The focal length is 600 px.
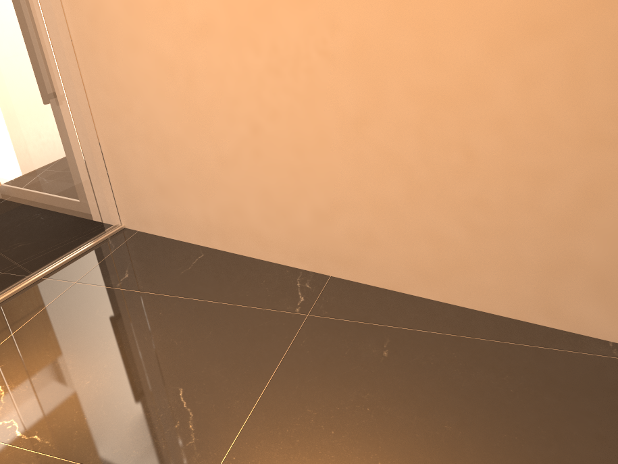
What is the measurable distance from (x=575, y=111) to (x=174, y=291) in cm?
202

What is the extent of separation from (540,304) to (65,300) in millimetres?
2279

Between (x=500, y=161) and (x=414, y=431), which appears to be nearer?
(x=414, y=431)

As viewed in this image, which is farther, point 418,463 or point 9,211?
point 9,211

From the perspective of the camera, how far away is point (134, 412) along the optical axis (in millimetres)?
2315

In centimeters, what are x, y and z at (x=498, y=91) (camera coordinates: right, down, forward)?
(69, -51, 218)

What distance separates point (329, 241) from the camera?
2934 mm

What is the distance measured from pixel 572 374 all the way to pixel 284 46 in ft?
5.77

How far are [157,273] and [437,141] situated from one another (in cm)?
167

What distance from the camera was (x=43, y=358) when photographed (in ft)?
8.73

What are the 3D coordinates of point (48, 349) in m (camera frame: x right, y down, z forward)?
(-1.18, 0.53, 2.72)

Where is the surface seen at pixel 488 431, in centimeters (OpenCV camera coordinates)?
(62, 69, 206)

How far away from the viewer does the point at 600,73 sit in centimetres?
198

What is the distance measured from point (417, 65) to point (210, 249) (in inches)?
65.0

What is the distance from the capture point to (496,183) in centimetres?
235

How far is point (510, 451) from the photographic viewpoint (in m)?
1.98

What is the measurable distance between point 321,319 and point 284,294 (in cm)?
29

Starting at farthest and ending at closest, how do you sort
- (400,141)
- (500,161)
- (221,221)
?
(221,221)
(400,141)
(500,161)

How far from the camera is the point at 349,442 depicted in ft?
6.83

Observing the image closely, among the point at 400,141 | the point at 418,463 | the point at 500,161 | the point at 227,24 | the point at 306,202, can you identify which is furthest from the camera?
the point at 306,202

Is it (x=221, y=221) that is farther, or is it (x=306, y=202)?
(x=221, y=221)

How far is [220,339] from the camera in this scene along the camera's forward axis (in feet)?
8.73

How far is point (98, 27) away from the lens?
308 cm
